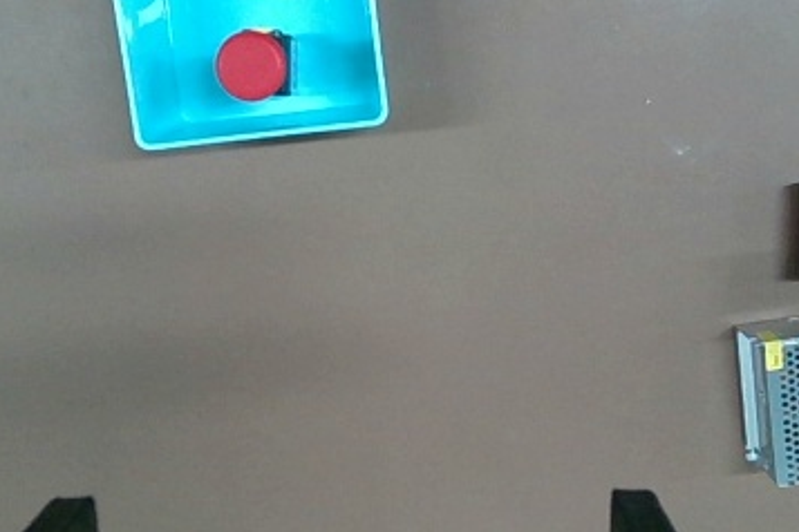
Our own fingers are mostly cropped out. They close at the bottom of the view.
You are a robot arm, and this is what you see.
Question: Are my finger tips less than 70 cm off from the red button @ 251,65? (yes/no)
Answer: yes

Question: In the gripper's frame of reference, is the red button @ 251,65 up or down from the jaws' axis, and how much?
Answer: 10.0 cm up

